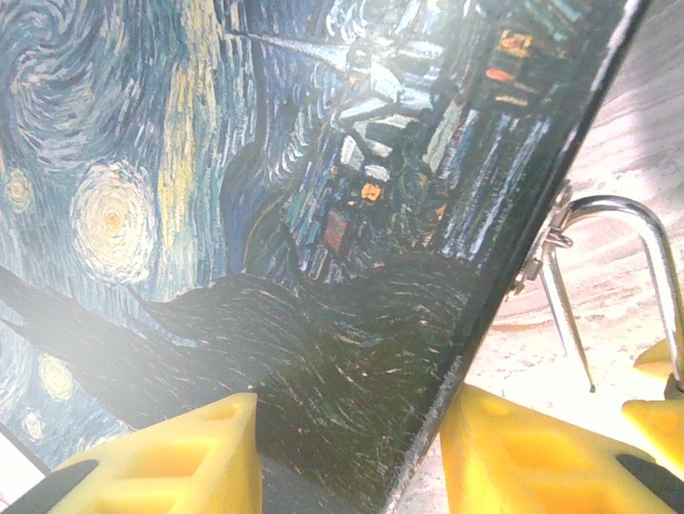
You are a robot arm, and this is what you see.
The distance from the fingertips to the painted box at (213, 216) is 5.3 centimetres.
